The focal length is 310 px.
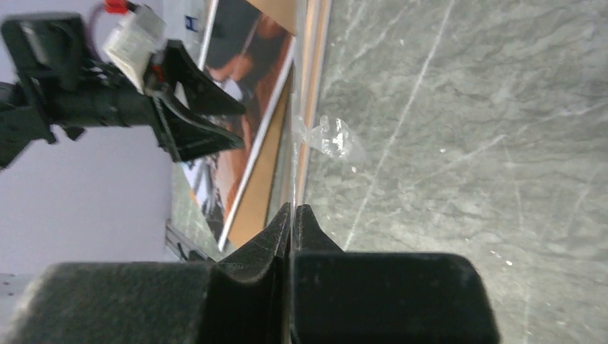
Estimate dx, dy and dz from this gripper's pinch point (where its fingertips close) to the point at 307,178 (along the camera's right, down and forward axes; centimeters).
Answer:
(0.3, -0.8, 24.1)

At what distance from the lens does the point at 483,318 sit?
30 millimetres

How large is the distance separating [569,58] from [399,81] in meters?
0.124

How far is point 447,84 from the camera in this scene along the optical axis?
25.4 cm

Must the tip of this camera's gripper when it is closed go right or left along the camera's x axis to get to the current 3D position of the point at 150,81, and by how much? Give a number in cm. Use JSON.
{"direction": "left", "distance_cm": 16.0}

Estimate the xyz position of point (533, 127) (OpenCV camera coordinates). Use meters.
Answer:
(0.152, -0.029, 0.209)

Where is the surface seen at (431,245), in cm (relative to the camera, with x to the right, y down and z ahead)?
(10.5, 6.4, 26.6)

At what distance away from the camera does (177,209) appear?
779 millimetres

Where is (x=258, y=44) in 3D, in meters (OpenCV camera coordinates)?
(-0.077, -0.190, 0.466)

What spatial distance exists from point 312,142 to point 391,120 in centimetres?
11.5

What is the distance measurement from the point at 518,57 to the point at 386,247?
0.190 m

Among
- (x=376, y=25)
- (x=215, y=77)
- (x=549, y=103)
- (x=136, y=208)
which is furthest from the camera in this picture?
(x=136, y=208)

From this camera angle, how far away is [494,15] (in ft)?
0.742

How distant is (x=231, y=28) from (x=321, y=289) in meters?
0.580

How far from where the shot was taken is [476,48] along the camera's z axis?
0.236m

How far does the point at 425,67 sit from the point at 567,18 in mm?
97

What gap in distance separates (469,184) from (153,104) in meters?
0.318

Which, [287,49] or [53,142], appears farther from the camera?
[287,49]

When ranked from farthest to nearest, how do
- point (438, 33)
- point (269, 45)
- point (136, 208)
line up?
point (136, 208) → point (269, 45) → point (438, 33)

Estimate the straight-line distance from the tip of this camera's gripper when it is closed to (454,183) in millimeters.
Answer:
160

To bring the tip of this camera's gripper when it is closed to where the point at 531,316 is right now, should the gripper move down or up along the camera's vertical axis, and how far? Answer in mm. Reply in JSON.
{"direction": "down", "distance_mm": 81}

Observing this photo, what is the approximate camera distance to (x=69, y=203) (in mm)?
691

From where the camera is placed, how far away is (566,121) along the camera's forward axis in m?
0.195

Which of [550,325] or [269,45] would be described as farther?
[269,45]

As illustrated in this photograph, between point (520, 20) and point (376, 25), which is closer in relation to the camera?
point (520, 20)

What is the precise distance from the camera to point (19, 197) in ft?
2.082

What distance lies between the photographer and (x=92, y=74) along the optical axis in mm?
335
